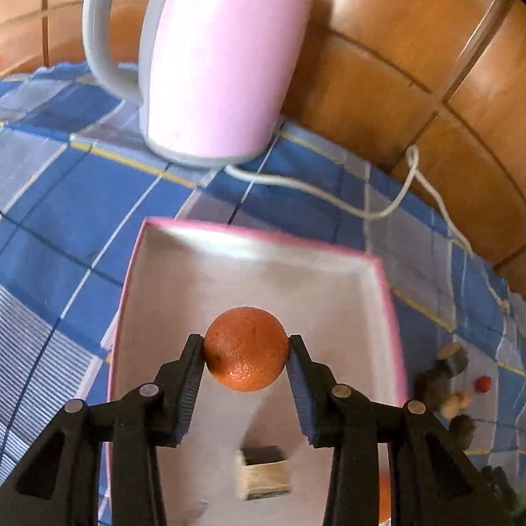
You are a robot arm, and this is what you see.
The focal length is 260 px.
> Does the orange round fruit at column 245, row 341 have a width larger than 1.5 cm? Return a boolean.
true
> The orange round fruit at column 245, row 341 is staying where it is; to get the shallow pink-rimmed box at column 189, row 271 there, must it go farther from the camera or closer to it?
closer
